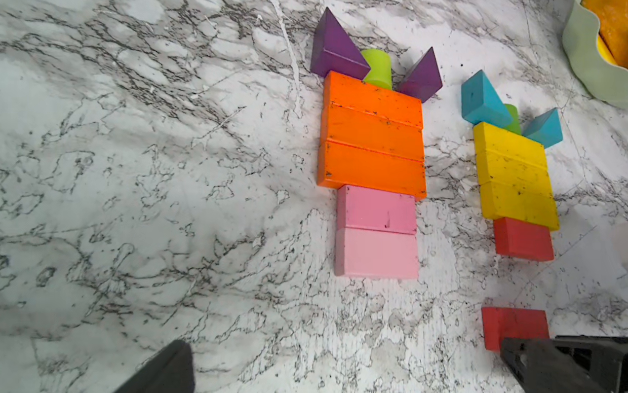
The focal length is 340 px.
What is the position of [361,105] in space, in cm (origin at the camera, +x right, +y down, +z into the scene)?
(3.9, -6.7, 26.2)

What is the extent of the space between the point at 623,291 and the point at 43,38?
545 mm

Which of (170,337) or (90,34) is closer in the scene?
(170,337)

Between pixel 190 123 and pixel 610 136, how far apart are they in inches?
20.63

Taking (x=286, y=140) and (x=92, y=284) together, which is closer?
(x=92, y=284)

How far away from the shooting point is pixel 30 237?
0.186 meters

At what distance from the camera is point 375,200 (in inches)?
9.62

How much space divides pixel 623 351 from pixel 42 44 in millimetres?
364

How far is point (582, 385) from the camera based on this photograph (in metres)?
0.065

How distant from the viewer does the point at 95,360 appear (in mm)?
184

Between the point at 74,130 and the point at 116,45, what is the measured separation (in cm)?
5.8

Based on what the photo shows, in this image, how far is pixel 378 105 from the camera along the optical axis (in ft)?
0.880

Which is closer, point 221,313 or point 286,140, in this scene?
point 221,313

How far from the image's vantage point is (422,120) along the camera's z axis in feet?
0.922

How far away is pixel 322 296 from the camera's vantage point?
0.229m

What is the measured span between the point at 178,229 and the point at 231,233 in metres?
0.030

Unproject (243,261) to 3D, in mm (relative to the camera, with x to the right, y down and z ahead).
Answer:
(-41, 36, 218)

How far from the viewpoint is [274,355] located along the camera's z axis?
0.694 feet

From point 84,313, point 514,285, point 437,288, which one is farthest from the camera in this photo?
point 514,285

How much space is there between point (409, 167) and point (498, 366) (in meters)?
0.162

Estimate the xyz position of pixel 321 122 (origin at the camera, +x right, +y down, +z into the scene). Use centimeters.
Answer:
(0.8, -5.3, 25.8)

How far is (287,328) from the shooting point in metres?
0.217

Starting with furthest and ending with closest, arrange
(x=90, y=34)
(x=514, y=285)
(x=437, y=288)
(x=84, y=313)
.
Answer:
(x=514, y=285) → (x=437, y=288) → (x=90, y=34) → (x=84, y=313)
